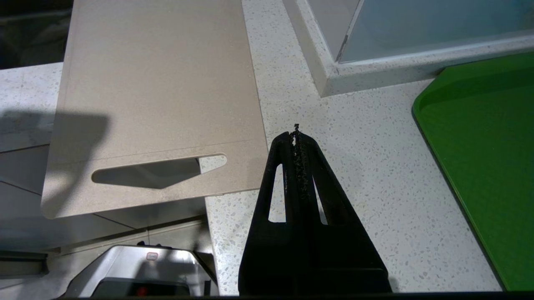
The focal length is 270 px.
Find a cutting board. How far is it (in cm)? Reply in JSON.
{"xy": [159, 83], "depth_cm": 33.8}
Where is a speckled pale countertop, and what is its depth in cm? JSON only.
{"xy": [376, 175], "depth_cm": 30.3}
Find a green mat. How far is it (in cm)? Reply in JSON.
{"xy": [484, 145], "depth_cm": 32.8}
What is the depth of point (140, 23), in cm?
37.4
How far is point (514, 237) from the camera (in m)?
0.279
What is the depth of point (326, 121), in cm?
32.6
